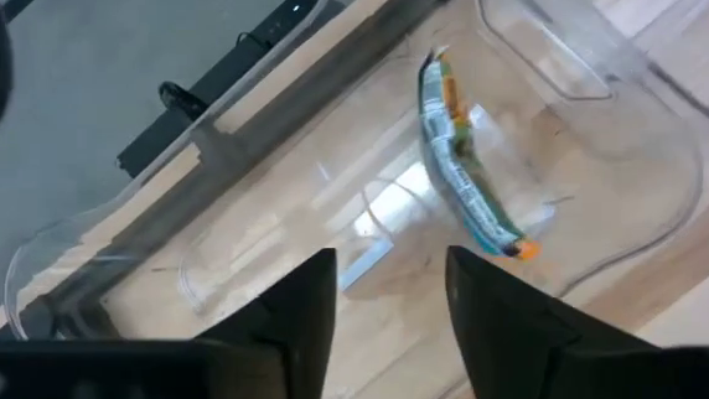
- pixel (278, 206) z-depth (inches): 11
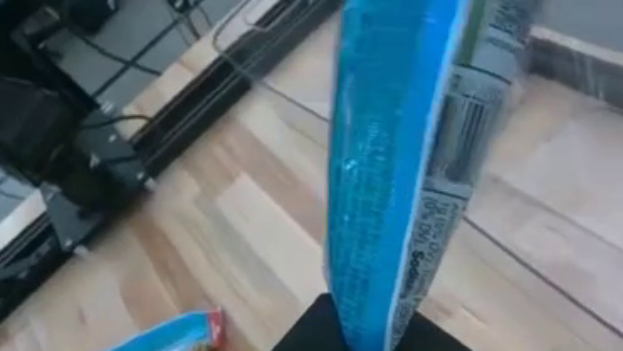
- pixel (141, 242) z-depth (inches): 22
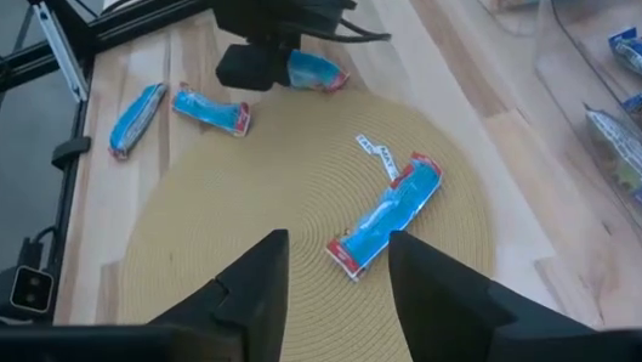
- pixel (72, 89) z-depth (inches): 23
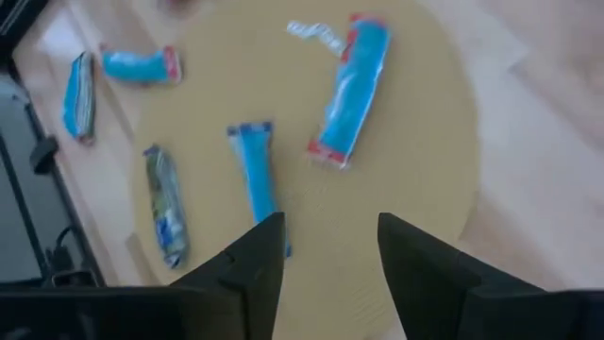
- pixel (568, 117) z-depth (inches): 9
